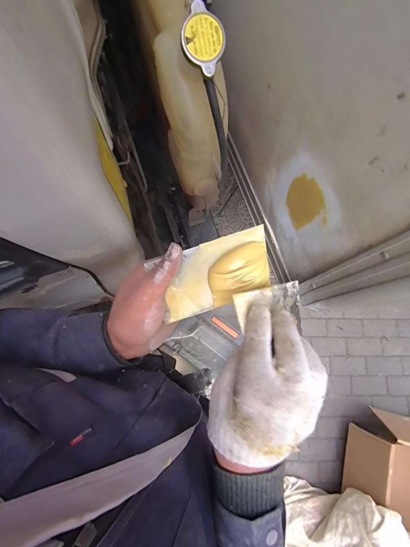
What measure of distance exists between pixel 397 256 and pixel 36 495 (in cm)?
36.9

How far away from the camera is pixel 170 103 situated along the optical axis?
0.350 m

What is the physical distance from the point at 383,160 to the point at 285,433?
0.891 ft

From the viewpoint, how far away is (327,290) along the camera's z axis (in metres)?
0.455

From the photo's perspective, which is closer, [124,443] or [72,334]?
[124,443]

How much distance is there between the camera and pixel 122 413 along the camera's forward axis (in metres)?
0.278

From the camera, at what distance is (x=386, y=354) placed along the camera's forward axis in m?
1.469

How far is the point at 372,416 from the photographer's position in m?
1.330

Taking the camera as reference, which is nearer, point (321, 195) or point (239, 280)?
point (239, 280)

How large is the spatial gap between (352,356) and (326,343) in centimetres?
15.5

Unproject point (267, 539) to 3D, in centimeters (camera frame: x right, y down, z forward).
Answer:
(6.2, 26.3, 26.9)

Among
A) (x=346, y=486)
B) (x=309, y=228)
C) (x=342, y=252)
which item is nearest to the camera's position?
(x=342, y=252)

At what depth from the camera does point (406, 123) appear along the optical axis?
233 mm

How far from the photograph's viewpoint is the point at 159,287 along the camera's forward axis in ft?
0.941

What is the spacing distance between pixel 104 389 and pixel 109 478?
0.298 ft

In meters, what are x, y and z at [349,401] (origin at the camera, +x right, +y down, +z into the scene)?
(0.727, 0.641, 1.361)

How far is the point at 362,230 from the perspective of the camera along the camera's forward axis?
332 mm

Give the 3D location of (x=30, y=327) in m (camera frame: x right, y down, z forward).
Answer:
(-0.205, 0.063, 0.319)

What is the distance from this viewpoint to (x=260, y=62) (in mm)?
436

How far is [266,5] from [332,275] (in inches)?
15.83

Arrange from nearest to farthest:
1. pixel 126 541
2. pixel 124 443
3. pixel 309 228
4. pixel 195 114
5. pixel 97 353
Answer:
pixel 126 541
pixel 124 443
pixel 97 353
pixel 195 114
pixel 309 228

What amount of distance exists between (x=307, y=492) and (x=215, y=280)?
1.452 m
